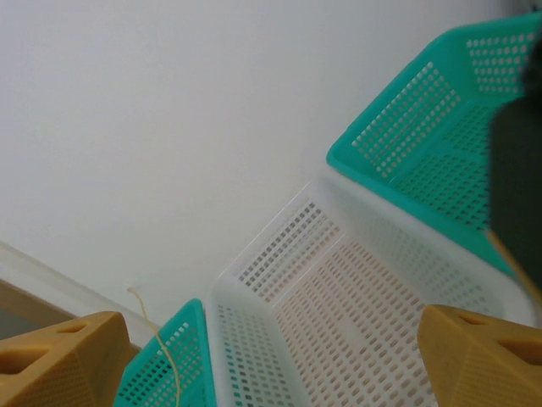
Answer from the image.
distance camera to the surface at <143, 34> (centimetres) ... 48.3
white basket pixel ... <254, 271>
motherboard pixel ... No motherboard visible.
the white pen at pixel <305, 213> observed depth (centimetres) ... No white pen in view.
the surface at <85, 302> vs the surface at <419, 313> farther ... surface at <85, 302>
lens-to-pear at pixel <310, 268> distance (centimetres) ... Pear not found.
